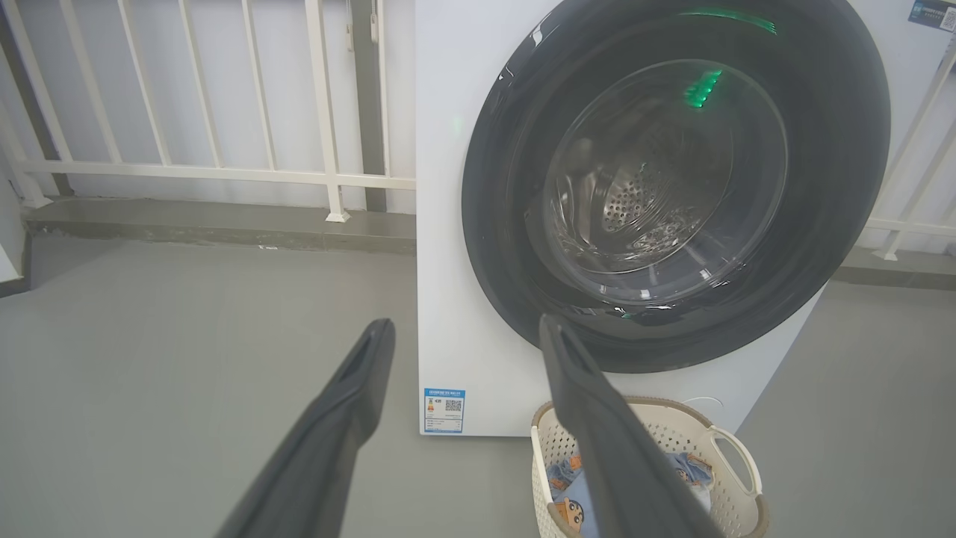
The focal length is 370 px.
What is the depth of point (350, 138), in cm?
112.5
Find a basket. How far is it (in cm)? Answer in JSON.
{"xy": [678, 427], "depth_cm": 57.3}
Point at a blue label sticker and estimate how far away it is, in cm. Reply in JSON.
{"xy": [443, 400], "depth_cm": 58.1}
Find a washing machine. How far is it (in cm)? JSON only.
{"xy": [659, 135], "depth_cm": 43.7}
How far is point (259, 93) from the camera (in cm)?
102.9
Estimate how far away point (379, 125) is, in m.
1.082
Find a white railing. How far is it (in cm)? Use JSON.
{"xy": [330, 178], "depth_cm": 115.2}
